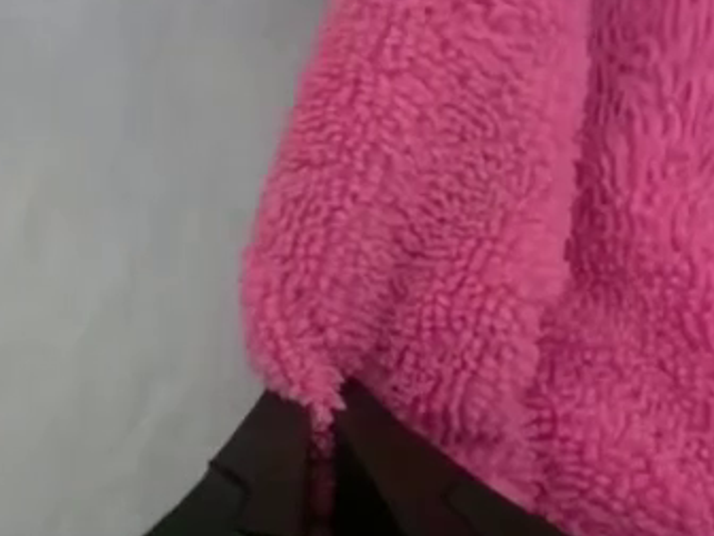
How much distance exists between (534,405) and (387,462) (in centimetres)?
4.7

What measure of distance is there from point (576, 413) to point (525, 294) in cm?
2.1

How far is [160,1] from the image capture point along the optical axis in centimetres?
14.9

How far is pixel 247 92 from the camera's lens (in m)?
0.140

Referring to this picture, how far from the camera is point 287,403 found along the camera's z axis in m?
0.093

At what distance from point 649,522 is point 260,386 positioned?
0.065 m

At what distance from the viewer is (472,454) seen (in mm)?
109

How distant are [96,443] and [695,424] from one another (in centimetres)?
10.0

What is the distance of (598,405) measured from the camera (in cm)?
11.6

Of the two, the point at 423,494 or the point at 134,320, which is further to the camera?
the point at 134,320

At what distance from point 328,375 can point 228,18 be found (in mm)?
86

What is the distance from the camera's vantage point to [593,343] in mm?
121

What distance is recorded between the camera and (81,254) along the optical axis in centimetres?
12.8

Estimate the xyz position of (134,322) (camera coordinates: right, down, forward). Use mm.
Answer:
(-42, 10, 124)

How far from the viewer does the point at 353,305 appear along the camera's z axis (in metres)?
0.108

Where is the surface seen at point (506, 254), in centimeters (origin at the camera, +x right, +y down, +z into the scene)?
(2.3, -0.2, 11.4)

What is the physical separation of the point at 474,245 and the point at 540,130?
2.2 cm

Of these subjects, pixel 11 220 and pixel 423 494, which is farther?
pixel 11 220

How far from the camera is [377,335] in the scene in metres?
0.110

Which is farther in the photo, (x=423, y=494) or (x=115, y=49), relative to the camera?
(x=115, y=49)

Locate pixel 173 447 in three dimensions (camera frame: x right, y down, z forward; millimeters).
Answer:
(-32, 31, 116)
